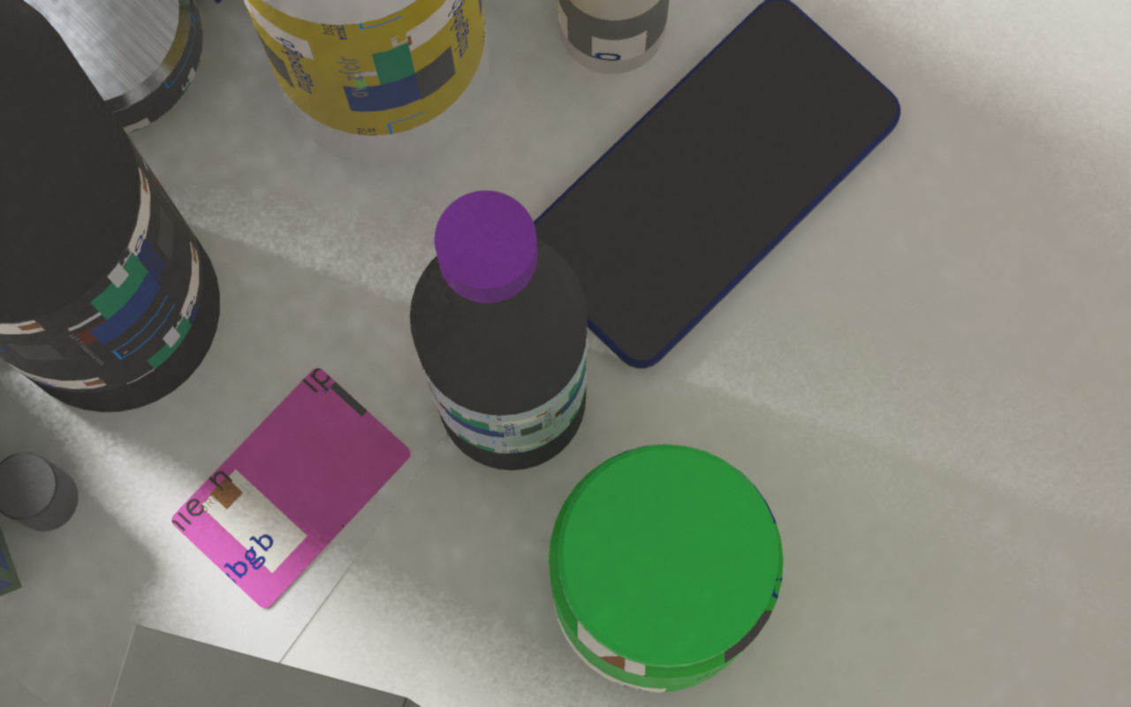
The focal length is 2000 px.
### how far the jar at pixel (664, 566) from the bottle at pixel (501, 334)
4.2 inches

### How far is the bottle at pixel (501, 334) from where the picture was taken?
25.0 inches

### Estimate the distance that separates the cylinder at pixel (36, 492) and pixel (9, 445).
1.9 inches

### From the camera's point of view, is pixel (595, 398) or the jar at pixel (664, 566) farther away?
pixel (595, 398)

